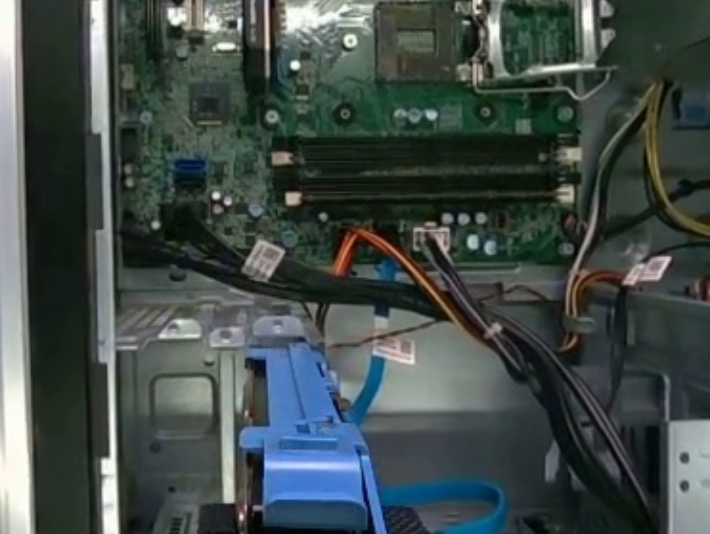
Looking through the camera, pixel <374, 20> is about 407 millimetres away.
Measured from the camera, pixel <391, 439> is 439 millimetres away.
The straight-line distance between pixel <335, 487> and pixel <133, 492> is 313 millimetres.
